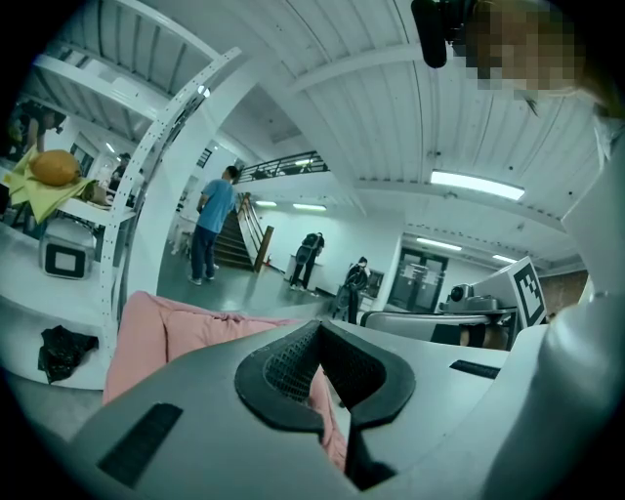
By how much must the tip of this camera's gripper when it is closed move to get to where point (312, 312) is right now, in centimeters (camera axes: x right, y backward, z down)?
(-6.4, -270.2, 121.7)

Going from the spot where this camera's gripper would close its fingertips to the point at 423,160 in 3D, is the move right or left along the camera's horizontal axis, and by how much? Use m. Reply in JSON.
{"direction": "right", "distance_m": 1.509}

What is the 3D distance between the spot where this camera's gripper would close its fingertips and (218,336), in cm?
43.7

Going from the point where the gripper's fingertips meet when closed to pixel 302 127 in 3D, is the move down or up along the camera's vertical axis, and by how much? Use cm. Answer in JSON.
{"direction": "up", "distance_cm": 158.7}

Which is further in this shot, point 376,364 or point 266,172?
point 266,172

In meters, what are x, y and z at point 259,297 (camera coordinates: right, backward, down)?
(-0.900, -2.214, 0.767)

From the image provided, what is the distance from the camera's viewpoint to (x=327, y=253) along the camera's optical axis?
3891 mm

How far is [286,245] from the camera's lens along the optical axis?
447.2 centimetres

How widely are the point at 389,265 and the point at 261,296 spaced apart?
110.69 inches

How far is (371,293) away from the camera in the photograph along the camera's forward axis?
3.18 meters

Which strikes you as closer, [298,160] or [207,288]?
[207,288]

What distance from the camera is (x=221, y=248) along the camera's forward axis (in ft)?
10.75

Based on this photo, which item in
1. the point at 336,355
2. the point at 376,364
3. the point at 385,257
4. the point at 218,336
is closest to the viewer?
the point at 376,364

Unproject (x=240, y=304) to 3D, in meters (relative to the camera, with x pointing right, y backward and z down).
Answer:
(-0.995, -1.777, 0.729)

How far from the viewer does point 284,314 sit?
6.998 ft

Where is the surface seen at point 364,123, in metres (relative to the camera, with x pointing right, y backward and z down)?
(0.611, -1.475, -1.577)

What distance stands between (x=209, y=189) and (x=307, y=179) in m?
2.47

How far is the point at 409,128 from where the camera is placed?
1.28 meters

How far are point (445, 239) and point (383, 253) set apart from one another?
187.3 cm

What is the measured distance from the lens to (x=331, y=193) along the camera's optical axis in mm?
3708

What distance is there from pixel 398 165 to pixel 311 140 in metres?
1.39

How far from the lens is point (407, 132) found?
1.34 meters

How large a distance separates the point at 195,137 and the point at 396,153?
232.9cm

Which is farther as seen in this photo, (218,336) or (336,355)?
(218,336)

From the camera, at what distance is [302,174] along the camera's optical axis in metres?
3.51

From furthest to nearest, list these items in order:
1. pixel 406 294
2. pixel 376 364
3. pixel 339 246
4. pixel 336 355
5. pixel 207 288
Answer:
1. pixel 406 294
2. pixel 339 246
3. pixel 207 288
4. pixel 336 355
5. pixel 376 364

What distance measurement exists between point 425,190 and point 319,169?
2.53 metres
